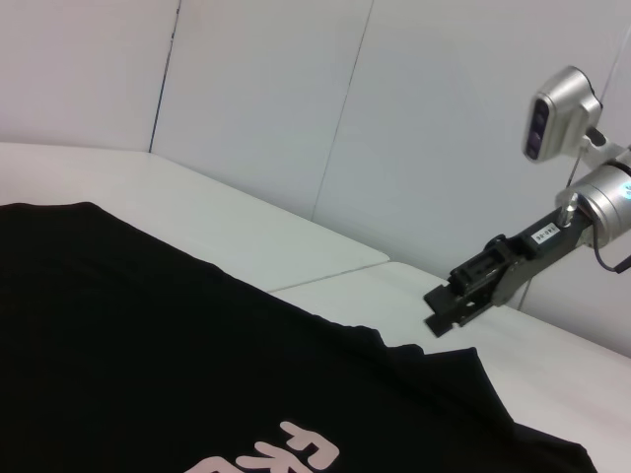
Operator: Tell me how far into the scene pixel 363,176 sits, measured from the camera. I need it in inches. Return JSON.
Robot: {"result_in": 38.4}
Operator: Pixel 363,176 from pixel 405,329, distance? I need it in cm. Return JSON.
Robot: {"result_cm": 36.7}
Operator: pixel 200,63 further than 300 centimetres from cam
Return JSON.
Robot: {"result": false}
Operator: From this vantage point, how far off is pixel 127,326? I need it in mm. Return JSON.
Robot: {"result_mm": 493}
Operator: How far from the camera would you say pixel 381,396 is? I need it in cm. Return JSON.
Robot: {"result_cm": 49.7}
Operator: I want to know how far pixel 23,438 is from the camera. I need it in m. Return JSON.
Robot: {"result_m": 0.340}
